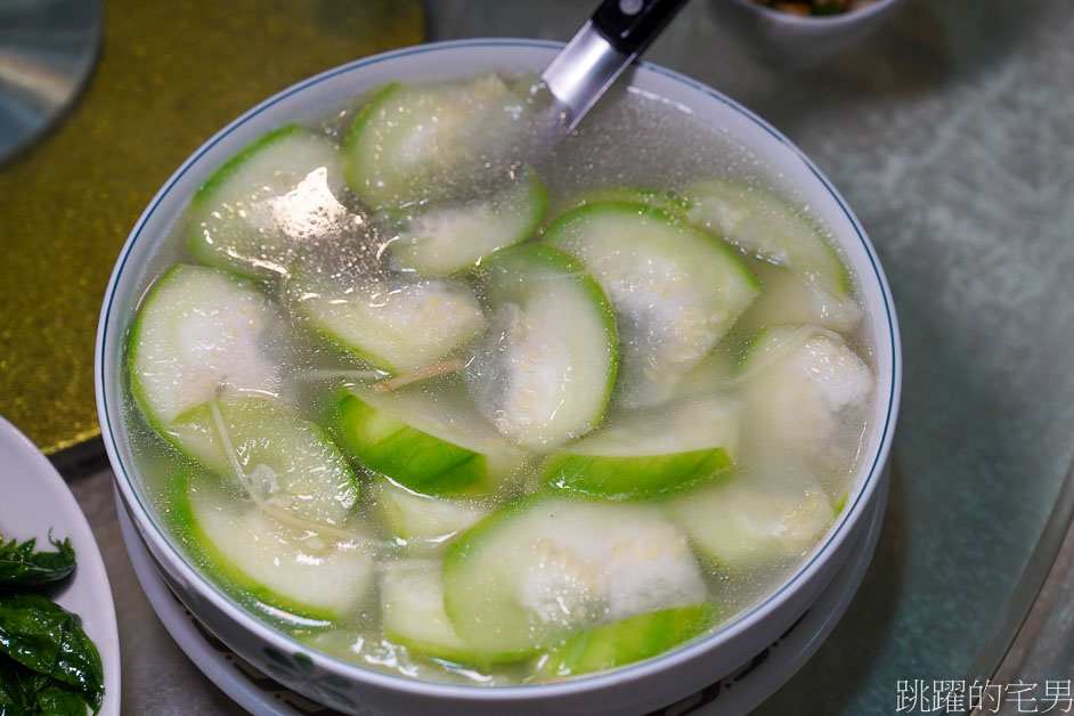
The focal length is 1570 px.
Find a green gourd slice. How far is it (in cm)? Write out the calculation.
Pixel: (562, 574)
Opposite edges: (444, 594), (690, 551)
Span in pixels = sqrt((690 - 444)**2 + (594 - 551)**2) = 250 px
Actual span ~ 6.5 cm
Depth = focal length * actual span / span in pixels = 1570 * 6.5 / 250 = 40.8 cm
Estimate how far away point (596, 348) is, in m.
0.44
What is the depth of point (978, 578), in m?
0.50
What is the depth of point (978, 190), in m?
0.58
